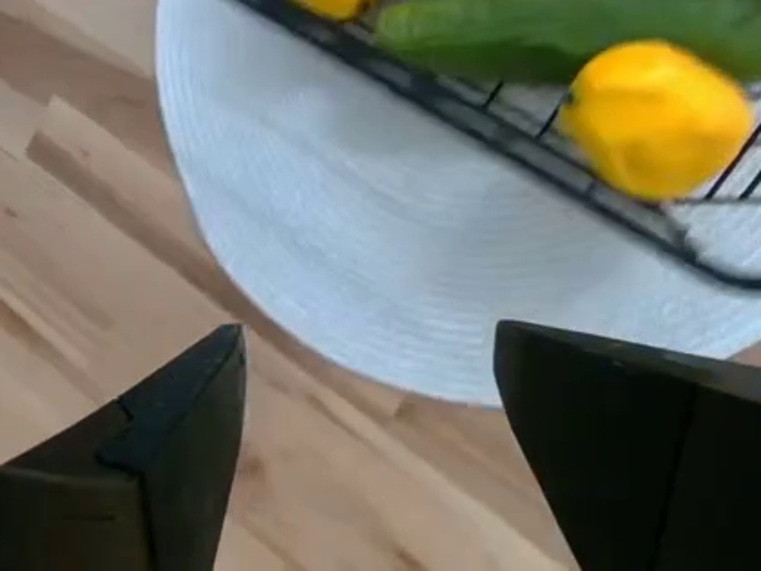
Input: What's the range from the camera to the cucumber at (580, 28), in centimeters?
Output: 23.1 cm
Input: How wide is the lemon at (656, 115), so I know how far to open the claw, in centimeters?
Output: 5.9 cm
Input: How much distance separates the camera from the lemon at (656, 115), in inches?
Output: 7.7 in
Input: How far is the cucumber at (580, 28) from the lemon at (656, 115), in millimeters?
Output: 56 mm
